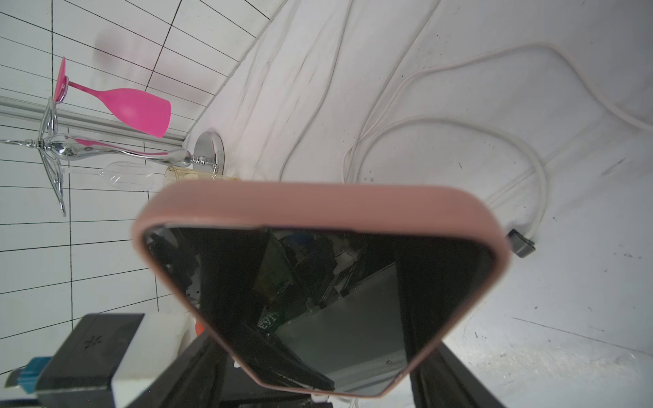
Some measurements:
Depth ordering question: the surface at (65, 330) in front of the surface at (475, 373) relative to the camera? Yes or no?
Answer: no
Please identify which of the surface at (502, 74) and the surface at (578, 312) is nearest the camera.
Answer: the surface at (578, 312)
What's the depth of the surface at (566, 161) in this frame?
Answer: 19.3 cm
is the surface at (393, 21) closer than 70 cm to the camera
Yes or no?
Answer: yes
